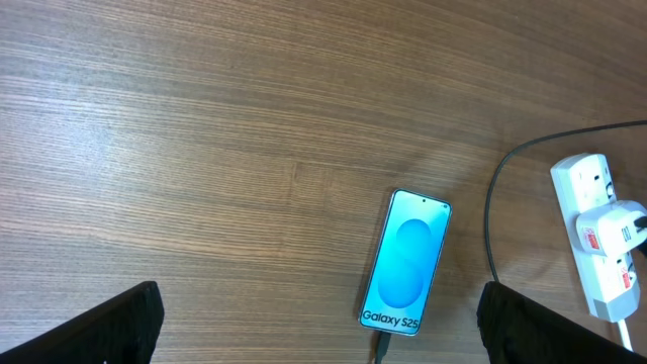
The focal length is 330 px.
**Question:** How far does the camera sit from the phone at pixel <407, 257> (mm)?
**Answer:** 340 millimeters.

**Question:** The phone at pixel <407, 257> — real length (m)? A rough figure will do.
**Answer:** 0.14 meters.

